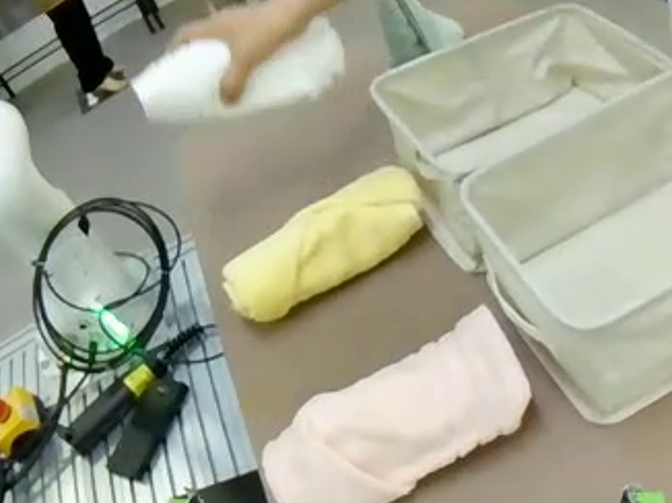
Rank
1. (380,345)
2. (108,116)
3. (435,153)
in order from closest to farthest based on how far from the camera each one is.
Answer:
(380,345)
(435,153)
(108,116)

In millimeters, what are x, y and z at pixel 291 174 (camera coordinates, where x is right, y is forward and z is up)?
(-60, 1007, 104)

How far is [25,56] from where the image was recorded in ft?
13.31

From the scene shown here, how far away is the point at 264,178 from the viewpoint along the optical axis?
3.366ft

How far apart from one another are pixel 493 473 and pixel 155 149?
269.8cm

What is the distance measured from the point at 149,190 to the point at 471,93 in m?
2.17

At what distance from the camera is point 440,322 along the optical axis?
0.73m

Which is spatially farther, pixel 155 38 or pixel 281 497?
pixel 155 38

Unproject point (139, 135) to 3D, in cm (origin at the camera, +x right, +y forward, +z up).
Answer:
(-87.4, 323.1, 51.5)

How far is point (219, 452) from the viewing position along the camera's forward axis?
915 millimetres

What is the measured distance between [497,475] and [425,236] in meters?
0.31

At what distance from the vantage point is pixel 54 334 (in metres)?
1.06

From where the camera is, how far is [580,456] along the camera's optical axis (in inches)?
22.83

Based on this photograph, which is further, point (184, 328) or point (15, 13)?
point (15, 13)

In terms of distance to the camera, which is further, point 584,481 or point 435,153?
point 435,153

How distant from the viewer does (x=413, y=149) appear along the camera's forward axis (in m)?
0.75

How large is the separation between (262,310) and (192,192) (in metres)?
0.35

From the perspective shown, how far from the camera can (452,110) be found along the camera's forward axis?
87.7 cm

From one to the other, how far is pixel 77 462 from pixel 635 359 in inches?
30.72

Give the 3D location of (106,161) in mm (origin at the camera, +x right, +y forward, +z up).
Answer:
(-1009, 3184, 395)

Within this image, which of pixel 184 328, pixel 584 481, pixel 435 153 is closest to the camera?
pixel 584 481

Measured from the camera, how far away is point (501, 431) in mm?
593

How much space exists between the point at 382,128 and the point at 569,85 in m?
0.26
